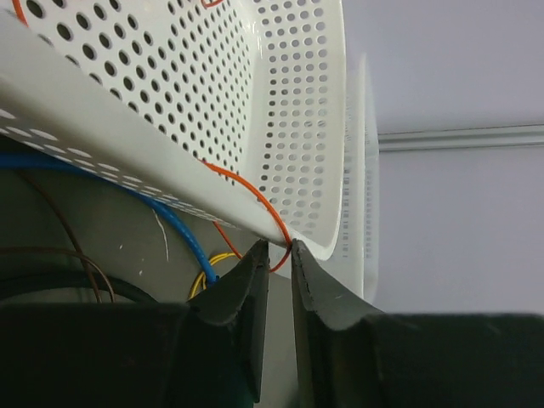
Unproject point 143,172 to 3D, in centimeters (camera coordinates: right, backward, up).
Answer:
(-2.7, -6.6, 0.6)

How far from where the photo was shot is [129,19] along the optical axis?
17.1 cm

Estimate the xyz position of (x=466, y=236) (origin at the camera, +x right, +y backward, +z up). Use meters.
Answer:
(0.331, -0.574, -0.056)

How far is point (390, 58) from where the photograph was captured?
1.328 ft

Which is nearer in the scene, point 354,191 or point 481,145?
point 354,191

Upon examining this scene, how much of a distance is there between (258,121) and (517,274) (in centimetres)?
50.8

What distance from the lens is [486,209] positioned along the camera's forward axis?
571mm

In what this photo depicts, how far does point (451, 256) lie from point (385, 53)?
1.209ft

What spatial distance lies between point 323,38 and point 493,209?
1.472 ft

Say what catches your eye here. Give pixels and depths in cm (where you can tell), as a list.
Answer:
- red-orange cable (265, 202)
- white basket (289, 110): 31.9 cm

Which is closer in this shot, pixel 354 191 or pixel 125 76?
pixel 125 76

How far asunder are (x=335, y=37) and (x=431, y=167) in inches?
15.35

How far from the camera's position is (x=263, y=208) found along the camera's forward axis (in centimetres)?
12.1

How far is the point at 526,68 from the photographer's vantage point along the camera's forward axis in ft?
1.341

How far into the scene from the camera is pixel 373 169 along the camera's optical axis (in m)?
0.621

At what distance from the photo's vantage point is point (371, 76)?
44.4cm

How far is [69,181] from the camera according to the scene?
0.142m

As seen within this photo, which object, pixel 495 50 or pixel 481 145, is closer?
pixel 495 50
